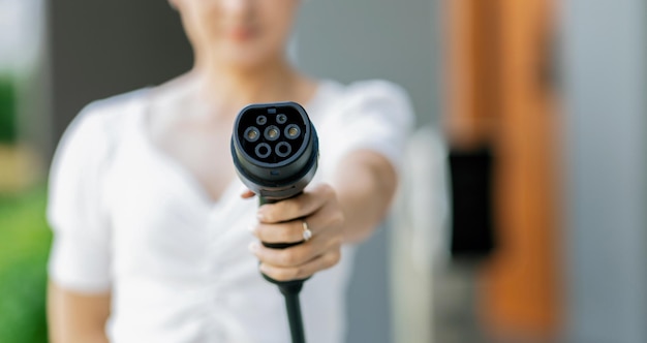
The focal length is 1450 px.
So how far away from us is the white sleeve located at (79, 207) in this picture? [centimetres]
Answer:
Around 174.9cm
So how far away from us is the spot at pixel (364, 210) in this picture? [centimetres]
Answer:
Around 162.4cm
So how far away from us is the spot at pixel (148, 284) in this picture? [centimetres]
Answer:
Around 169.6cm
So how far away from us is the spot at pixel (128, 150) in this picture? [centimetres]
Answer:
Around 172.5cm
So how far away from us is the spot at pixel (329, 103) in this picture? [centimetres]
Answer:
Around 171.2cm
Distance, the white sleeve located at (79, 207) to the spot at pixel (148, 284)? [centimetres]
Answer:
Around 13.7cm
